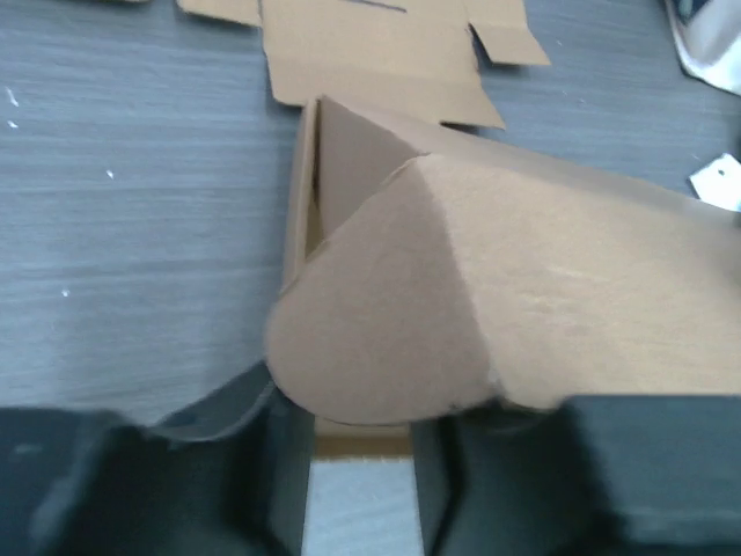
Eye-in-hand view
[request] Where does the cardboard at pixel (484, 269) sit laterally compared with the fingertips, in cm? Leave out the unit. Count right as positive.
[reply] +2.1
